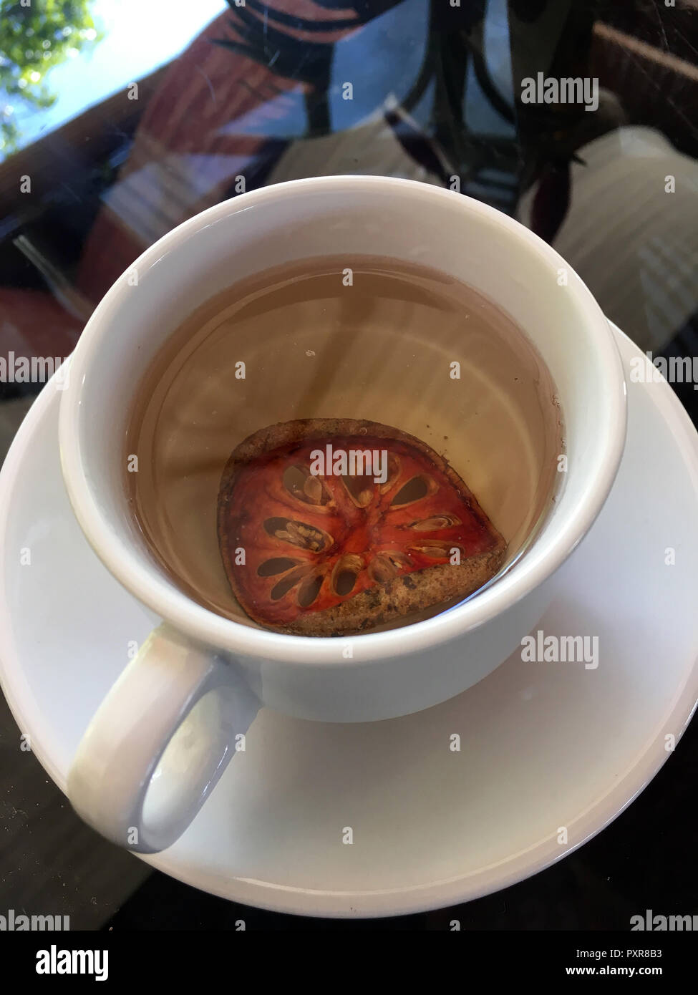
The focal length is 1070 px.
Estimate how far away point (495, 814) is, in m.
0.181
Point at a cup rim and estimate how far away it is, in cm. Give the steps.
Location: (366, 641)
Endpoints: (71, 502), (624, 422)
Span in pixels = sqrt((624 - 71)**2 + (502 - 422)**2) = 559 px
Real span ~ 8.1 cm
Distance = focal length * real span / span in pixels = 1070 * 8.1 / 559 = 15.5 cm
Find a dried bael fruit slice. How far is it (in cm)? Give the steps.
Location: (348, 527)
Endpoints: (218, 513), (505, 545)
Span in pixels = sqrt((505 - 218)**2 + (545 - 513)**2) = 289 px
Real span ~ 5.6 cm
Distance = focal length * real span / span in pixels = 1070 * 5.6 / 289 = 20.7 cm
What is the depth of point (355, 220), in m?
0.195
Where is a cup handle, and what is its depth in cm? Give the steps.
Location: (160, 742)
Endpoints: (107, 838), (211, 651)
Span in pixels = sqrt((211 - 107)**2 + (838 - 651)**2) = 214 px
Real span ~ 3.0 cm
Distance = focal length * real span / span in pixels = 1070 * 3.0 / 214 = 15.0 cm
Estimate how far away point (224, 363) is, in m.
0.223
